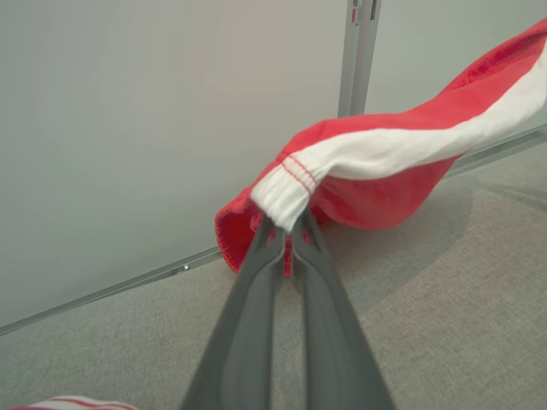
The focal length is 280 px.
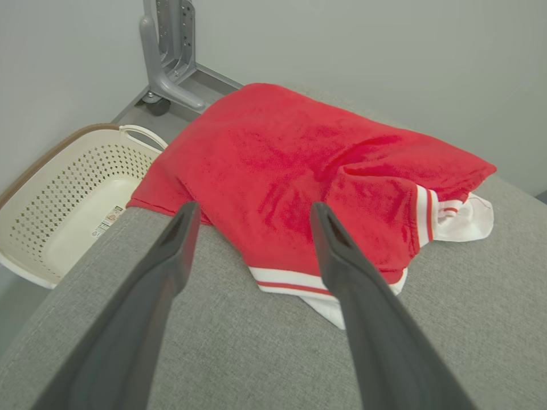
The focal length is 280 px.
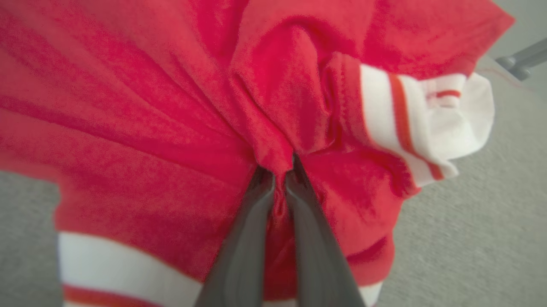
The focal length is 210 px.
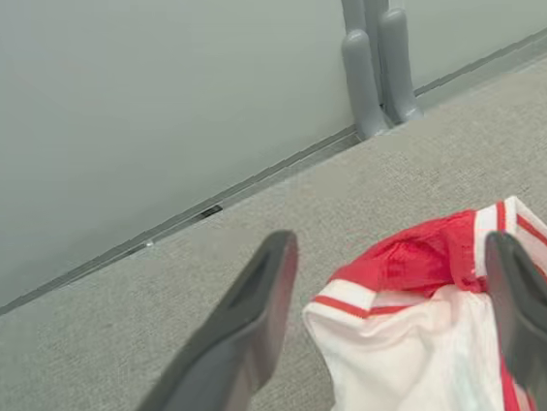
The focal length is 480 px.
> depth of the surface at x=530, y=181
Around 0.257 m.
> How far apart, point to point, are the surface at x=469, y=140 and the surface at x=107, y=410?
Close to 0.247 m.
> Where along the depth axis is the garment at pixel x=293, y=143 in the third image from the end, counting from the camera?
It's roughly 0.270 m from the lens.
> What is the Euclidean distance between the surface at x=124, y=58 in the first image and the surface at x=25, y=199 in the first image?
Best guess: 0.211 m.
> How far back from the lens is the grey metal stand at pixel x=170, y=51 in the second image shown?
It's roughly 0.636 m from the lens.
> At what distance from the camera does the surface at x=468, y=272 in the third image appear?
0.101 m or so.
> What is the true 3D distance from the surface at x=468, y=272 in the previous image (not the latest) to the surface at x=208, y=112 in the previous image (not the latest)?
It's about 0.152 m.
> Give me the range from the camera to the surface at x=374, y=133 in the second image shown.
Approximately 0.283 m.
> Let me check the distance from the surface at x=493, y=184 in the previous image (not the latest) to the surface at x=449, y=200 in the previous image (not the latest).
My estimate is 0.040 m.
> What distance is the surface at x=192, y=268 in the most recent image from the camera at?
Looks like 0.271 m.
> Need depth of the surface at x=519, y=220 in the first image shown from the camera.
0.211 m.
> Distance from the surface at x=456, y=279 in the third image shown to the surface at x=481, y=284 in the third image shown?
Close to 0.019 m.
